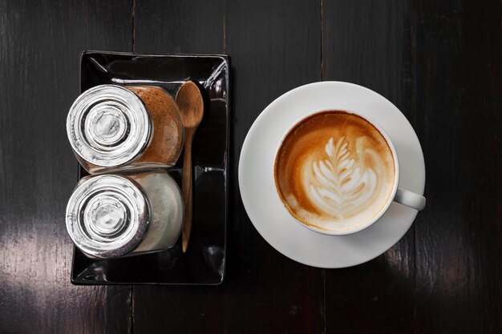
**Across, is the glass jar at (125, 128) bigger than 3 centimeters? True or false?**
true

**What does the glass jar at (125, 128) measure lengthwise (centimetres)?**
8.7 centimeters

**The wooden spoon: how long (centimetres)?**
14.0 centimeters

**How far away from the viewer does the glass jar at (125, 128) sit (centimetres)?**
51.2 centimeters

**is the white coffee cup over 10 centimeters wide
True or false?**
false

**the white saucer, width
Measure in centimetres.**
14.8 centimeters

